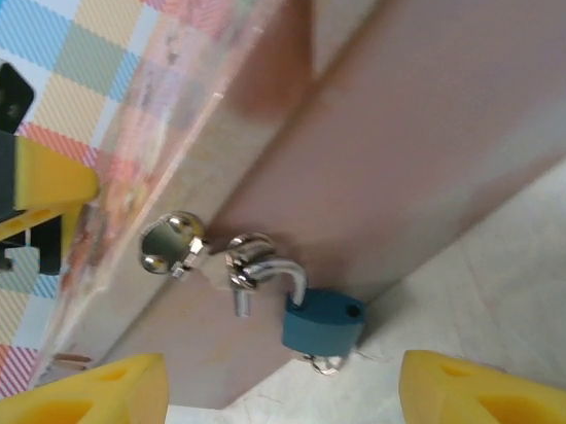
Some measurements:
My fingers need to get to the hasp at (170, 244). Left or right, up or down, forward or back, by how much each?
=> 1.1 inches to the left, 0.9 inches up and 0.7 inches forward to get there.
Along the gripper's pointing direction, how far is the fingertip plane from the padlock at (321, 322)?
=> Approximately 1.0 inches.
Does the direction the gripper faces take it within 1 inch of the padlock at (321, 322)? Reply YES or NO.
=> YES
